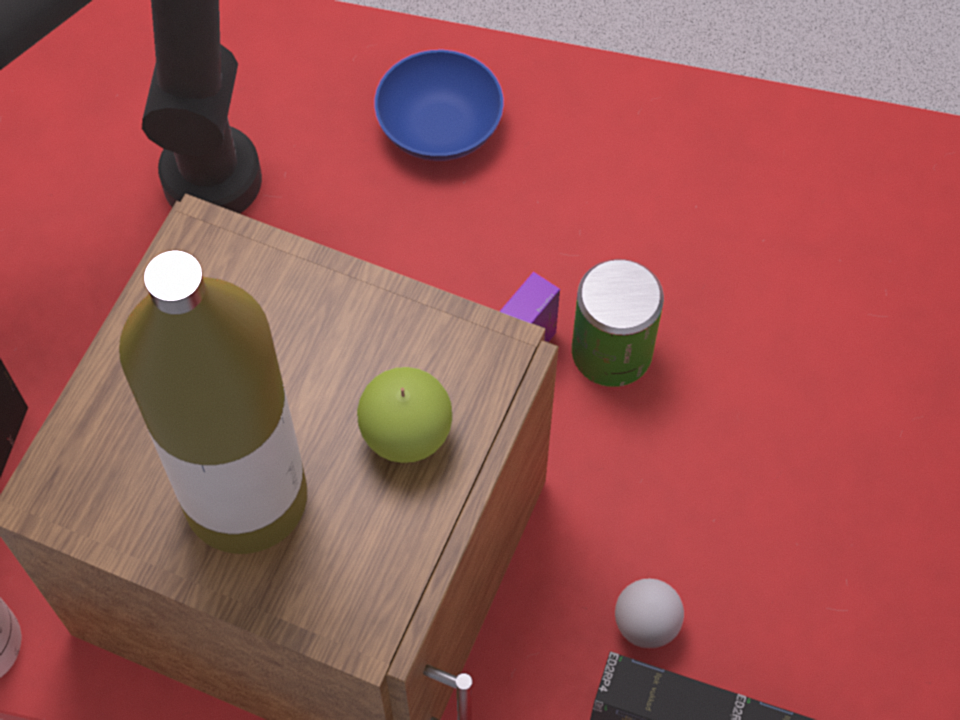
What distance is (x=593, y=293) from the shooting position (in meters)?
1.417

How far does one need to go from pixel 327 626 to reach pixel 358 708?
94mm

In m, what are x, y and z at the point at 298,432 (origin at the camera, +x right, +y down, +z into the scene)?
(-0.130, 0.052, 1.193)

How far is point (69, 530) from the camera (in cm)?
115.9

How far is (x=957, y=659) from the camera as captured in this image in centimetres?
138.6

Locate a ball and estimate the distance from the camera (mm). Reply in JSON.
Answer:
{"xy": [649, 613], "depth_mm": 1346}

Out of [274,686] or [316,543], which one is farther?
[274,686]

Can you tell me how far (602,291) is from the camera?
1.418 metres

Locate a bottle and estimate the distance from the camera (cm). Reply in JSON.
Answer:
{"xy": [215, 405], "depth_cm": 94.5}

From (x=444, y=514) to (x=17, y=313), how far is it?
565mm

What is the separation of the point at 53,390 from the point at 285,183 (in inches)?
11.65

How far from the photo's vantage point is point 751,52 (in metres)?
2.611

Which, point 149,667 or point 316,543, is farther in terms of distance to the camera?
point 149,667

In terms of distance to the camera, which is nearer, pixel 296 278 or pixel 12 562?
pixel 296 278

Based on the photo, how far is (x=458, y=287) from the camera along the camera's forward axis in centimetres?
154.6

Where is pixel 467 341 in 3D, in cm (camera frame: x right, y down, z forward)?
(-0.9, -1.4, 122.7)

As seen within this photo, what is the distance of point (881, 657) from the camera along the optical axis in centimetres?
138.7

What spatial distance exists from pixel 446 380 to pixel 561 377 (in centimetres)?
30.8

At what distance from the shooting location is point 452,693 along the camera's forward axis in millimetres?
1372
